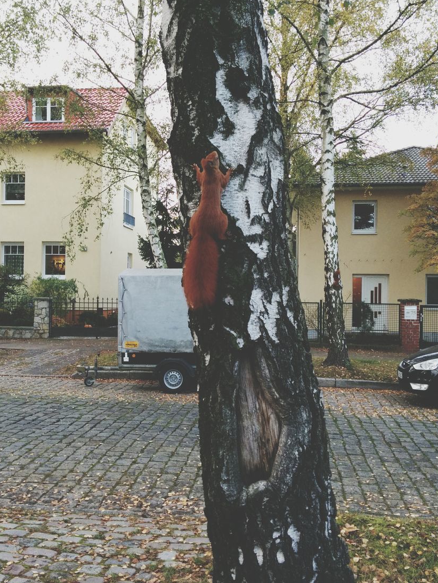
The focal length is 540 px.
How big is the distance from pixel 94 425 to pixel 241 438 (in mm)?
6162

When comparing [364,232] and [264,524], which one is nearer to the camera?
[264,524]

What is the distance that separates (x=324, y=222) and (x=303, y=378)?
11511 mm

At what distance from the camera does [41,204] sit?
26.1 meters

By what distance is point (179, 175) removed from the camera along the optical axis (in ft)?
7.83

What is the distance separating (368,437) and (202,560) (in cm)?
423

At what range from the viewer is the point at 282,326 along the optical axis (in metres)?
2.24

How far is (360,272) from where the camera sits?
84.5 feet

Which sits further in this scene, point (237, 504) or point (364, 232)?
point (364, 232)

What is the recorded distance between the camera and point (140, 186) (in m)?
15.1

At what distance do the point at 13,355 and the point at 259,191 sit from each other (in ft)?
51.5

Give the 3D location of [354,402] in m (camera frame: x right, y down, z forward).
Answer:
(2.53, 2.09, 10.20)

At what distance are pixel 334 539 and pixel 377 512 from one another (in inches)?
105

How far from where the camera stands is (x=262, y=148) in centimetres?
230

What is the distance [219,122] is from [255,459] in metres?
1.40

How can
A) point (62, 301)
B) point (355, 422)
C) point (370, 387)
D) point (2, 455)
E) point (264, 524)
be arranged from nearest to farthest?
point (264, 524) → point (2, 455) → point (355, 422) → point (370, 387) → point (62, 301)

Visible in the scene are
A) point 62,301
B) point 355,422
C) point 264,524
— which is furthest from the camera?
point 62,301

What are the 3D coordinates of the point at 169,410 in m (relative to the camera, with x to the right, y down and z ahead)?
(-0.84, 2.01, 9.18)

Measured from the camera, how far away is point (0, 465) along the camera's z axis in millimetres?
6036

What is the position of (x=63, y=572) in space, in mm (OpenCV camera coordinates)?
(-1020, 1842, 3563)

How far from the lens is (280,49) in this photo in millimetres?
17756

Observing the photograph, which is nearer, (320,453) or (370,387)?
(320,453)

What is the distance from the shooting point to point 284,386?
2.22 meters
